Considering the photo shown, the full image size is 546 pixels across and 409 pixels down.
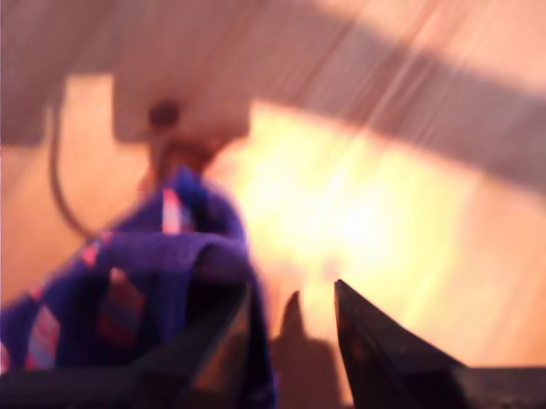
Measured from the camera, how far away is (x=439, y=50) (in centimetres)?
20.0

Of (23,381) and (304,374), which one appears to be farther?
(304,374)

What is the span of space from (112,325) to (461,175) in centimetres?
16.7

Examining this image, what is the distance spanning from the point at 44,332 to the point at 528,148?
221mm

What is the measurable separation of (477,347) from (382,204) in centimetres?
8.0

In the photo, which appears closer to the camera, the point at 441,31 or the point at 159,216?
the point at 159,216

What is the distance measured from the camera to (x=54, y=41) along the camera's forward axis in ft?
0.630

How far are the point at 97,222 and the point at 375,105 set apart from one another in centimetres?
14.7

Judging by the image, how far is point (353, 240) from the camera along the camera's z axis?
18.6 cm

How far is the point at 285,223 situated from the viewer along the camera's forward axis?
18.6cm

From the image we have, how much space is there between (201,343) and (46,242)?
0.128m

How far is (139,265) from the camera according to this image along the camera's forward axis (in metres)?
0.113

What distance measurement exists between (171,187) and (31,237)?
7.7cm

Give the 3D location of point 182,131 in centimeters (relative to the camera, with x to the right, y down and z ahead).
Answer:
(-4.9, -4.0, 18.9)

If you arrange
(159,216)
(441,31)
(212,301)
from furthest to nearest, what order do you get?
(441,31), (159,216), (212,301)

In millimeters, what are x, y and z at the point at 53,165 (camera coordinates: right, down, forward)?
(-109, -22, 184)

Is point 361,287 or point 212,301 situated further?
point 361,287

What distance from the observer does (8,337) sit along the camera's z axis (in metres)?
0.121

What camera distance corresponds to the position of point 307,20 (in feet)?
0.653

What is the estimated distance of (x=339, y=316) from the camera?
0.393ft

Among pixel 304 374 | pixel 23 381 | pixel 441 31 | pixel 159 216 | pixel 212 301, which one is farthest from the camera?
pixel 441 31

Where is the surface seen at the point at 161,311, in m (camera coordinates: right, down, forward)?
(-0.033, 0.028, 0.107)

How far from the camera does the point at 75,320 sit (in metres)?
0.117
